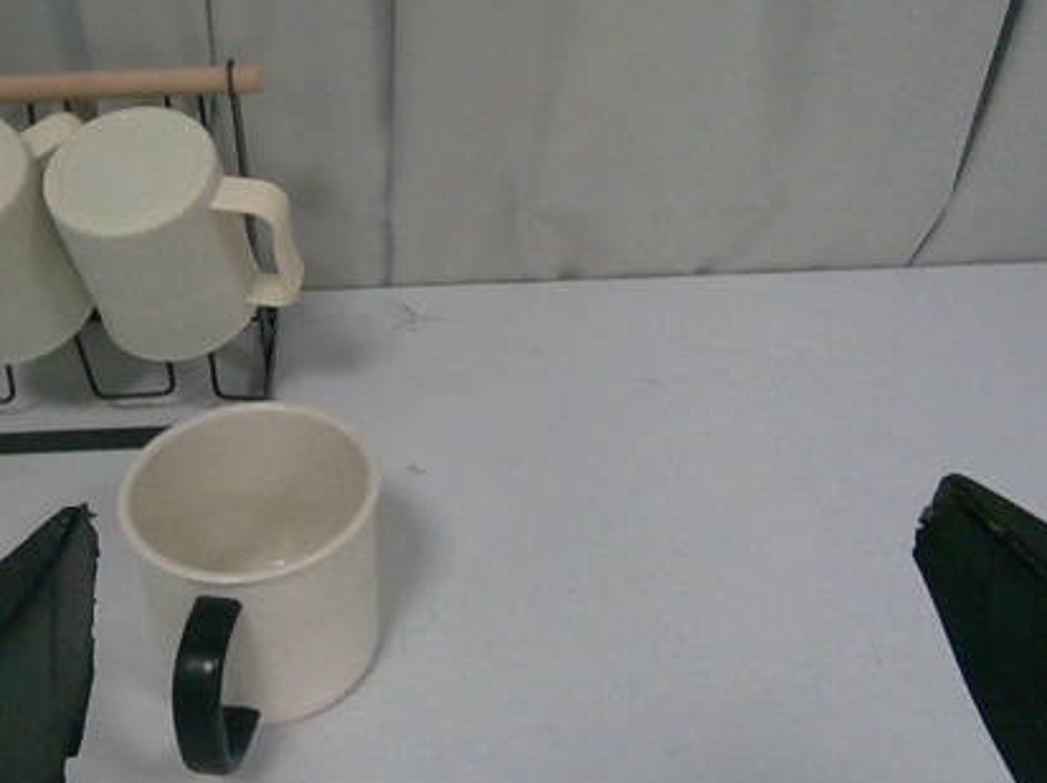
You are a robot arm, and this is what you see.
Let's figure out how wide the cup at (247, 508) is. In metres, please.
Approximately 0.081 m
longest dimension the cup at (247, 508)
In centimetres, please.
Approximately 12.0 cm
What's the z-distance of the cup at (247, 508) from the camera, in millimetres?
Approximately 437 mm
